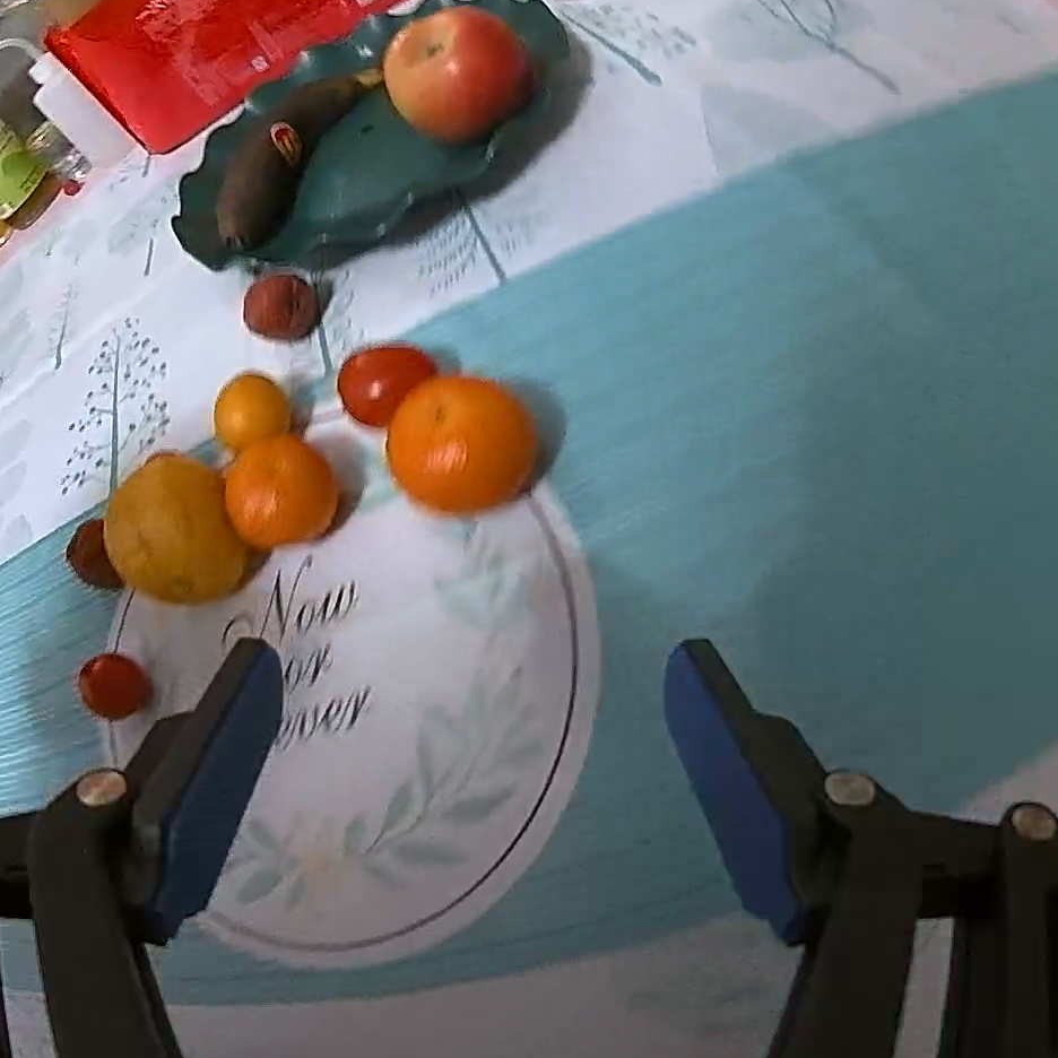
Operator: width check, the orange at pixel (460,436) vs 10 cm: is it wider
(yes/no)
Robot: No
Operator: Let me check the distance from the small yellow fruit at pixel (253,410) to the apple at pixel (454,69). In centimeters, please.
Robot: About 17.4 cm
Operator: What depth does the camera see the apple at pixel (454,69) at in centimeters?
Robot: About 27.1 cm
